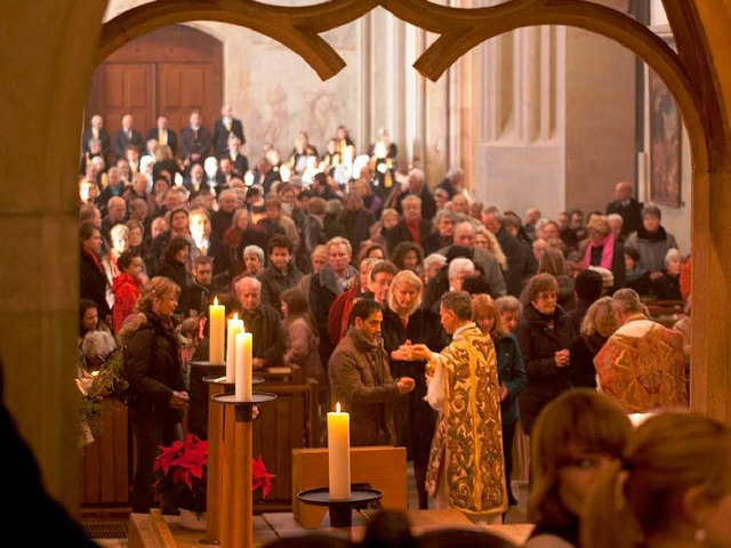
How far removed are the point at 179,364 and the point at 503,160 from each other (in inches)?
756

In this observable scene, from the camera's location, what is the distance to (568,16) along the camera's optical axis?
664 centimetres

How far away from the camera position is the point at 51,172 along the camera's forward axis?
4.82 meters

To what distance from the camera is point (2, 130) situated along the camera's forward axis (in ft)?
15.7

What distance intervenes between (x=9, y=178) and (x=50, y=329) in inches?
12.4

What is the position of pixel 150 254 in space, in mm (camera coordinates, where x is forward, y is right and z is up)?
(20855, -1864, 173)

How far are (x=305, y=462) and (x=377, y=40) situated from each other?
116 feet

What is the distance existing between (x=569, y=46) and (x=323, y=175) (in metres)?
5.56

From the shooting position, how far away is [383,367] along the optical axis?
11617 millimetres

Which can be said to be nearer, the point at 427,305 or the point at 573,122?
the point at 427,305

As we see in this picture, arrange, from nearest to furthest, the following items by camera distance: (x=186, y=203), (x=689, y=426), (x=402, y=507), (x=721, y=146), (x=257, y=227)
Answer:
(x=689, y=426) < (x=721, y=146) < (x=402, y=507) < (x=257, y=227) < (x=186, y=203)

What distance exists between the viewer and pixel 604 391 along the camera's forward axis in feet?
36.2

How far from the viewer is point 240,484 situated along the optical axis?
6.93m

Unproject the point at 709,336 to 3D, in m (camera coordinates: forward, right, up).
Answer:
(6.53, 0.93, -0.17)

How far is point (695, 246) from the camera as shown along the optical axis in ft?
21.5

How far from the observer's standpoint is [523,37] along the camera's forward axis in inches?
1173

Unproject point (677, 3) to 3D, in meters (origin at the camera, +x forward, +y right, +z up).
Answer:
(6.27, 0.81, 0.70)

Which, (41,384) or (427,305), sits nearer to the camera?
(41,384)

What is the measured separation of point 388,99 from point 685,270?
89.4 ft

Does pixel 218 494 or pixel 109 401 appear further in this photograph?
pixel 109 401

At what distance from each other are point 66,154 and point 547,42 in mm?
24652

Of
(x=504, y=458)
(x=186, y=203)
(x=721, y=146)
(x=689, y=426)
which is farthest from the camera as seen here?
(x=186, y=203)

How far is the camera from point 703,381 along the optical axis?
656 cm
